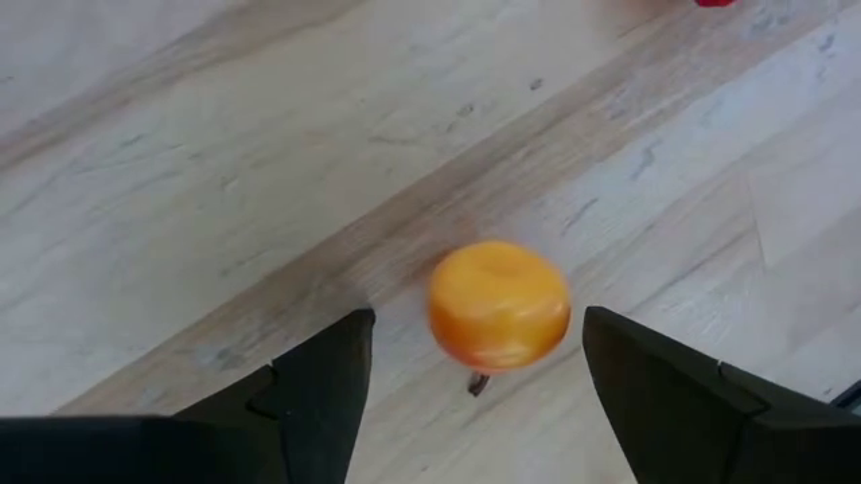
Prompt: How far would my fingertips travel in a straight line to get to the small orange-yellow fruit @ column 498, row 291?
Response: 0.7 in

